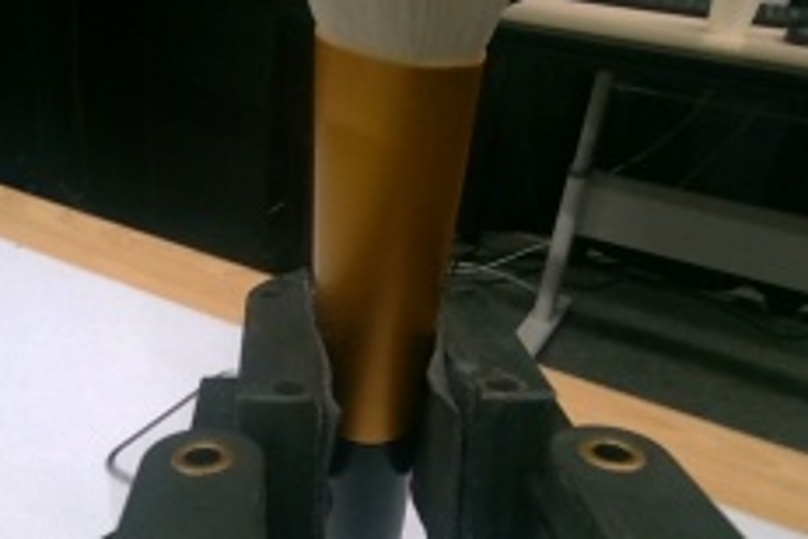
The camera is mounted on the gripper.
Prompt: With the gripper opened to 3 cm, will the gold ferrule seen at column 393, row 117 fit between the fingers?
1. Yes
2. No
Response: 1.

